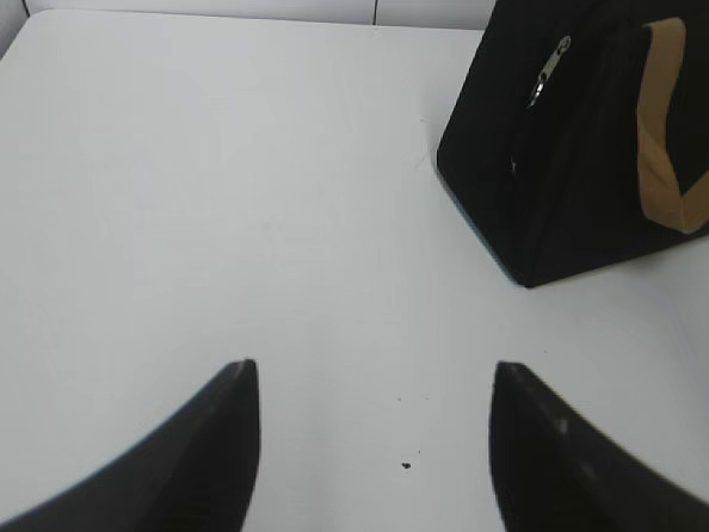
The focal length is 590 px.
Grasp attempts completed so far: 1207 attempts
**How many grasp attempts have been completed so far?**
So far, 1207 grasp attempts have been completed.

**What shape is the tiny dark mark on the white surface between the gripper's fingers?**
It is a small, roughly round spot.

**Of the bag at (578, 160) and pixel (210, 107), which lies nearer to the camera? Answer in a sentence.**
Between the bag at (578, 160) and pixel (210, 107), the one more in the foreground is the bag at (578, 160).

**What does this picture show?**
A black fabric item with a tan strap sits at the upper right of a mostly bare white surface, with two dark gripper fingers reaching in from the bottom edge.

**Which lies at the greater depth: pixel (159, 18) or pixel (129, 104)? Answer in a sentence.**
Comparing pixel (129, 104) and pixel (159, 18), the more distant object is pixel (159, 18).

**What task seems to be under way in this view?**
The open gripper is over a white surface near a black fabric item, but the exact task isn't clear.

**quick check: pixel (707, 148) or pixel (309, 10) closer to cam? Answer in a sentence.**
Of the two, pixel (707, 148) and pixel (309, 10), the one nearest the camera is pixel (707, 148).

